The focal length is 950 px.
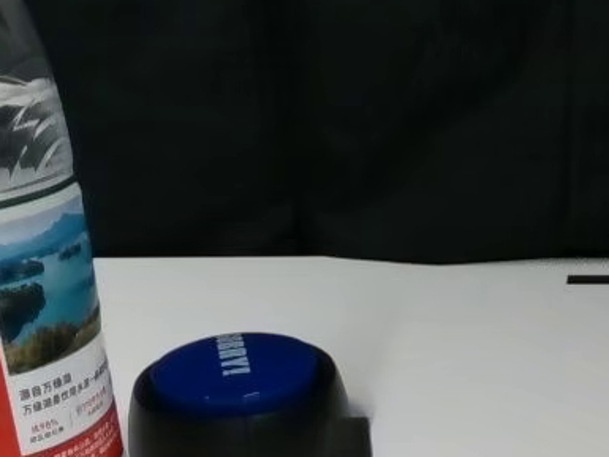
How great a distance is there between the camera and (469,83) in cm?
54.4

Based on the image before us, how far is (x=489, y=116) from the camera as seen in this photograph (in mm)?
548

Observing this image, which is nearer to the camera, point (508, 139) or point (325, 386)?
point (325, 386)

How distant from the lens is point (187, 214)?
25.16 inches

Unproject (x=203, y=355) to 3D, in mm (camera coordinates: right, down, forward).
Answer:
(-40, 50, 376)

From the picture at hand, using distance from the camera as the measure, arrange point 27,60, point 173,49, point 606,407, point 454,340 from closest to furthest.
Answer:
point 27,60
point 606,407
point 454,340
point 173,49

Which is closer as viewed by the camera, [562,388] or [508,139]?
[562,388]

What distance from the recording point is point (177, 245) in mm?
649

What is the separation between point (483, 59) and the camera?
0.537m

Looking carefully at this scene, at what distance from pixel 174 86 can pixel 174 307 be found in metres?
0.144

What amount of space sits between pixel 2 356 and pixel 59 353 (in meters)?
0.016

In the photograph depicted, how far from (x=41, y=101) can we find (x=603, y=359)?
0.283 metres

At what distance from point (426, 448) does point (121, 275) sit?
305 mm

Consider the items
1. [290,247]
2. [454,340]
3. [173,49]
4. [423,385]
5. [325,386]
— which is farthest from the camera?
[290,247]

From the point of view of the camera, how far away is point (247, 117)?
2.002 ft

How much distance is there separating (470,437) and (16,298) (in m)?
0.192

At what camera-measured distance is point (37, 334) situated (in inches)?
10.30

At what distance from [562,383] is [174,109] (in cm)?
31.1

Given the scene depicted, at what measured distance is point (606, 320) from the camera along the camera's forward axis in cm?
47.6

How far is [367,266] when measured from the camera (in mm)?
594

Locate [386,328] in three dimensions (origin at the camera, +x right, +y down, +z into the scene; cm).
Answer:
(4.3, 5.1, 49.2)

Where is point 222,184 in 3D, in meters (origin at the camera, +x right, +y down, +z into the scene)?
(-0.054, -0.029, 0.629)

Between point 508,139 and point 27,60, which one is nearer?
point 27,60
